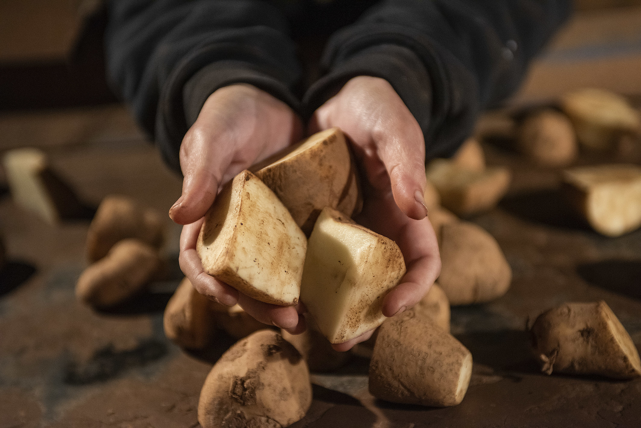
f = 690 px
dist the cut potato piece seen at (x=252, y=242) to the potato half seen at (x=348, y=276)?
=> Approx. 2.3in
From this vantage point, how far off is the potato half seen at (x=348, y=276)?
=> Approx. 15.5in
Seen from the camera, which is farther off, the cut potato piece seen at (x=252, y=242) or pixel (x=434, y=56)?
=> Pixel (x=434, y=56)
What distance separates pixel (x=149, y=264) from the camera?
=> Approx. 21.9in
